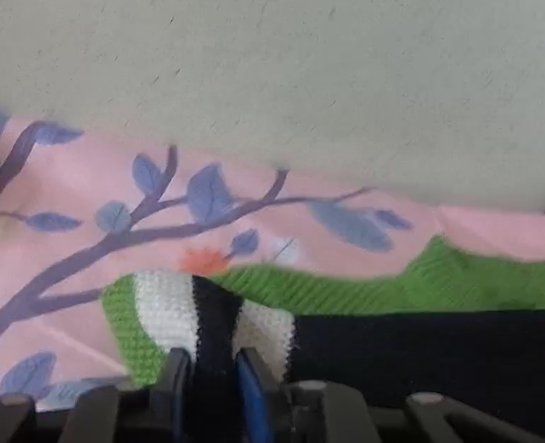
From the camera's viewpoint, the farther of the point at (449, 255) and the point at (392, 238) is the point at (392, 238).
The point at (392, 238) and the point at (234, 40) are 14.3 cm apart.
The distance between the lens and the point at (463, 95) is 30.8 cm.
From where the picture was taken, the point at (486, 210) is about 34.5 cm away.
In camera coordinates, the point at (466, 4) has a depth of 27.2 cm.
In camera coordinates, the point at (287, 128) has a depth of 31.4 cm.
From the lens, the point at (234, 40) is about 27.9 cm away.
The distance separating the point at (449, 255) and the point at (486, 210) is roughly 10.8 cm.
